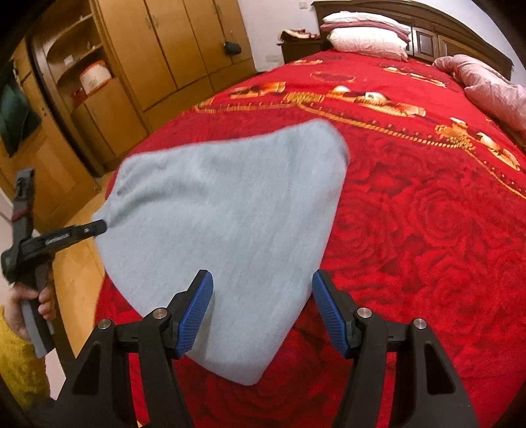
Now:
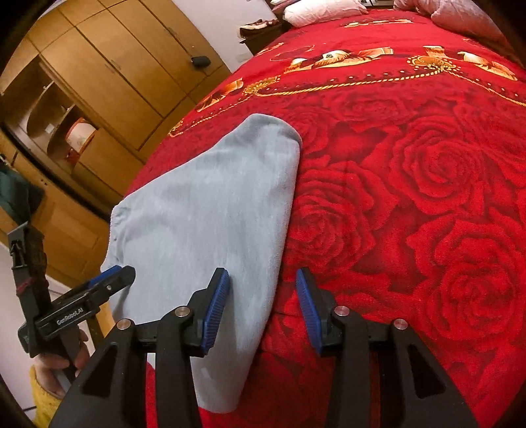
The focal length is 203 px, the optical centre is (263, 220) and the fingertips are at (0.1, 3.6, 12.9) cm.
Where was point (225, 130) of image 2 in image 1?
[270, 127]
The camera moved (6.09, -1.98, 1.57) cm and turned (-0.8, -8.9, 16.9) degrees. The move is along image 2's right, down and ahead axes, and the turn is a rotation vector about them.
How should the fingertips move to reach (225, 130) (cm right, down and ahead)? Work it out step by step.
Match in image 1: (270, 127)
Lens distortion: small
Corrected for the turn = (270, 127) rotated by (0.8, 8.9, -16.9) degrees = (273, 120)
Shift in x = 273 - 225 = 48 px
Pixels from centre = 273 - 263 = 10 px
Depth = (focal length * move right - pixels from centre * move ahead) / shift = (203 * 6.09 - 10 * 1.57) / 48 = (1236.27 - 15.7) / 48 = 1220.57 / 48 = 25.4 cm
Right of the camera: about -5.2 cm
Down from the camera: about -12.3 cm
Offset = (right, down, depth) - fingertips = (-5.2, -12.3, 25.4) - (0.1, 3.6, 12.9) = (-5.3, -15.9, 12.5) cm
Would the fingertips close on that exact spot? no
